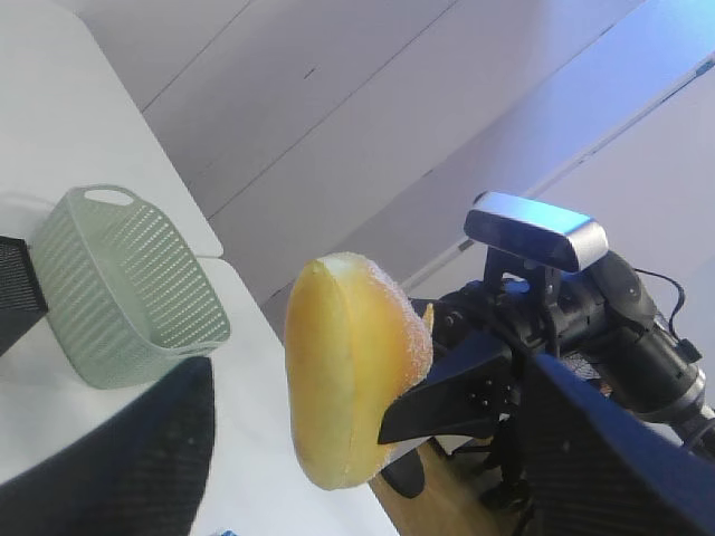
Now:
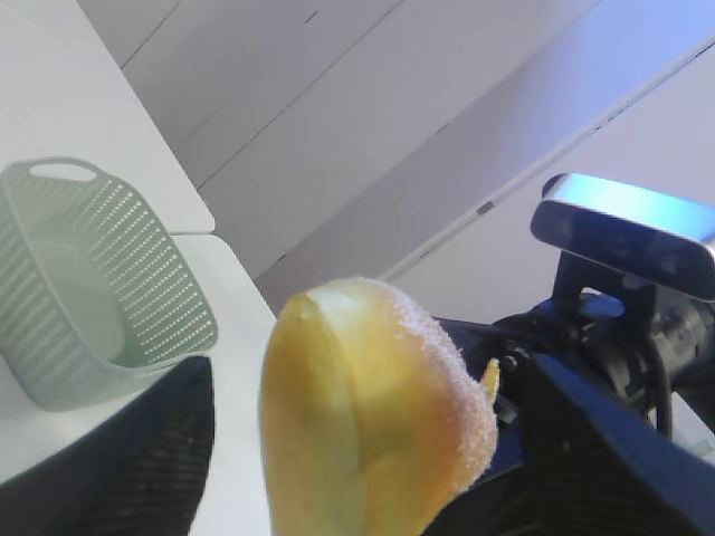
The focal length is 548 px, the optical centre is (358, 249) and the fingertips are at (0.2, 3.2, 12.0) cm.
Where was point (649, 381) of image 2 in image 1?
[544, 334]
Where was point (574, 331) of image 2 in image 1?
[492, 298]
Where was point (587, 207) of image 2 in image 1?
[498, 213]
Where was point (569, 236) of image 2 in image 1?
[489, 234]
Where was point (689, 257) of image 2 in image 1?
[558, 244]
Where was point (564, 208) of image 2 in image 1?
[485, 215]
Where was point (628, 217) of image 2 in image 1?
[522, 219]
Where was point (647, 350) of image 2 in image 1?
[544, 313]
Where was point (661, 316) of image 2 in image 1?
[555, 291]
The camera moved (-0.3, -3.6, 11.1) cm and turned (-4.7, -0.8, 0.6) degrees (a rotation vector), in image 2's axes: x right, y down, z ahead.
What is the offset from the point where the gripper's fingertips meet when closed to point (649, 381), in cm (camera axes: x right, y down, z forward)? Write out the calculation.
Same point in image 1: (544, 334)
Lens distortion: small
Corrected for the turn = (544, 334) rotated by (4.7, 0.8, -0.6) degrees = (551, 287)
Shift in x = 551 - 649 = -98 px
Pixels from centre = 551 - 358 = 193 px
Depth = (focal length × move right - pixels from centre × move ahead) / shift = (548 × (-0.3) - 193 × 11.1) / (-98) = (-164.4 - 2142.3) / (-98) = -2306.7 / (-98) = 23.5 cm
Right of the camera ≈ 12.3 cm
Down from the camera ≈ 5.6 cm
From the fingertips = (right, down, depth) - fingertips = (12.3, 5.6, 23.5) - (0.2, 3.2, 12.0) = (12.1, 2.4, 11.5) cm
Between the fingers? no
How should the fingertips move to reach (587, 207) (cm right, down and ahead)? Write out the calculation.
Same point in image 1: (498, 213)
Lens distortion: small
Corrected for the turn = (498, 213) rotated by (4.7, 0.8, -0.6) degrees = (507, 166)
Shift in x = 507 - 587 = -80 px
Pixels from centre = 507 - 358 = 149 px
Depth = (focal length × move right - pixels from centre × move ahead) / shift = (548 × (-0.3) - 149 × 11.1) / (-80) = (-164.4 - 1653.9) / (-80) = -1818.3 / (-80) = 22.7 cm
Right of the camera = (x - centre x) × depth / focal length = (587 - 358) × 22.7 / 548 = 9.5 cm
Down from the camera = (y - centre y) × depth / focal length = (207 - 249) × 22.7 / 548 = -1.7 cm
From the fingertips = (right, down, depth) - fingertips = (9.5, -1.7, 22.7) - (0.2, 3.2, 12.0) = (9.3, -4.9, 10.7) cm
Between the fingers? no
